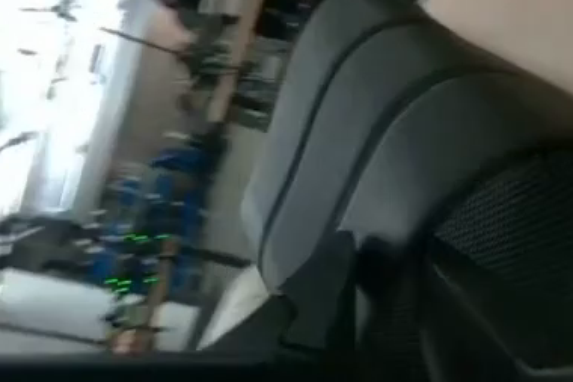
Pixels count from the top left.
Q1. Tell me the distance from the viewpoint to the black slide seen at (x=457, y=194). I need it in centimetres. Answer in JSON.
A1. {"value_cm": 9}

Q2. How far sideways must you move the gripper to be aligned with the black slide seen at (x=457, y=194)? I need it in centimetres. Answer in JSON. Use signs: + is left.
A2. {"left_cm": -1}

Q3. Tell me whether the black slide seen at (x=457, y=194) is above or below the gripper axis in the wrist view, and how far. I need it in centimetres. Answer in JSON. Positive means down.
A3. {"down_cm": -2}

